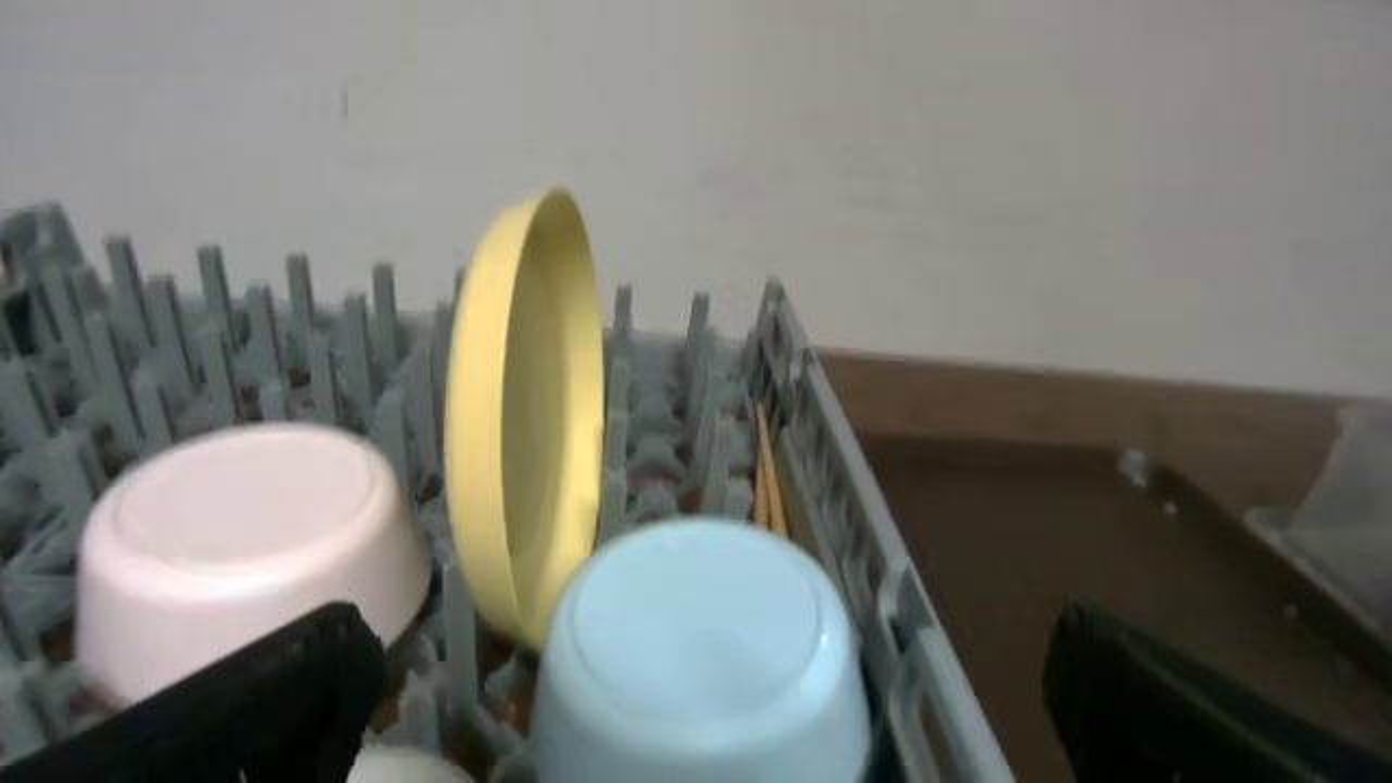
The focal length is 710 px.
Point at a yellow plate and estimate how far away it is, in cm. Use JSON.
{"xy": [525, 392], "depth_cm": 32.9}
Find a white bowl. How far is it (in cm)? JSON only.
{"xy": [253, 529], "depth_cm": 25.7}
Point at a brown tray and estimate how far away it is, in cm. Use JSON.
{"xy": [1036, 531], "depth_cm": 46.6}
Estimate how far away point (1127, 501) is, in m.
0.513
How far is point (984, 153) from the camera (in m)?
0.585
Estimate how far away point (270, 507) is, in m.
0.268
